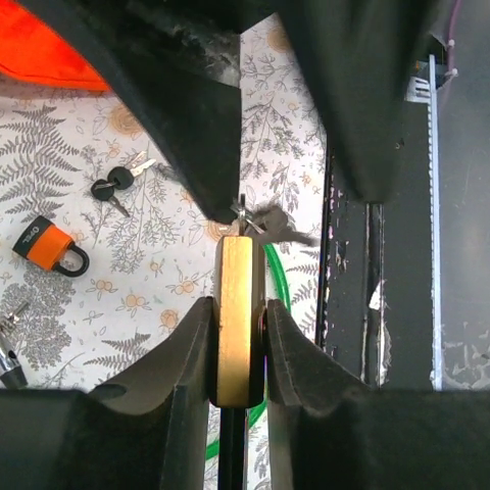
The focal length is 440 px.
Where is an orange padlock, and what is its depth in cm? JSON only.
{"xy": [42, 245], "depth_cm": 44.5}
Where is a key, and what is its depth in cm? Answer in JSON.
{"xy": [102, 188], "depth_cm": 47.4}
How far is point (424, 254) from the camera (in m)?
0.494
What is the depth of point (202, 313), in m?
0.124
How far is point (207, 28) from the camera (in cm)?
15.8
